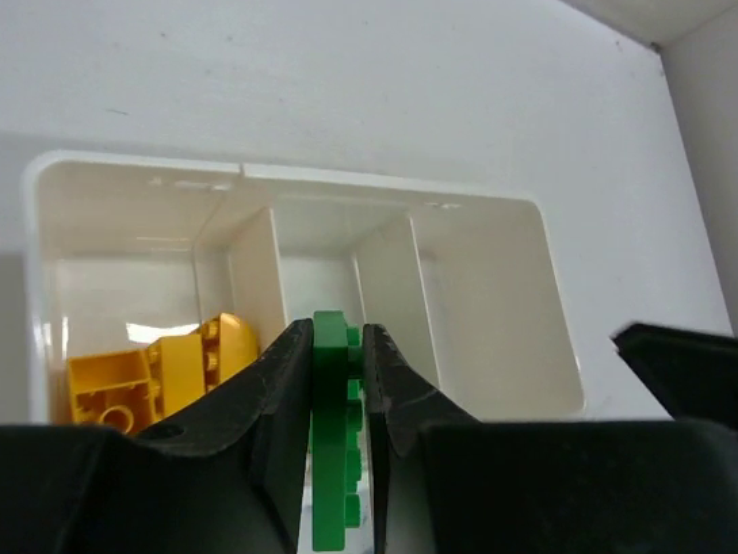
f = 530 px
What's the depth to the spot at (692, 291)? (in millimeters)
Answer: 613 mm
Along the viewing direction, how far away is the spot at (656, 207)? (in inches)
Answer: 24.2 in
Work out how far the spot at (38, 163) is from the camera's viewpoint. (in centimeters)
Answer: 18.4 cm
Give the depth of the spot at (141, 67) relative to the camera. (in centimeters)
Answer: 31.1 cm
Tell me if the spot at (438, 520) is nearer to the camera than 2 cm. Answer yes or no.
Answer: no
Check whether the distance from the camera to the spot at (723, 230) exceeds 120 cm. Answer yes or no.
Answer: no
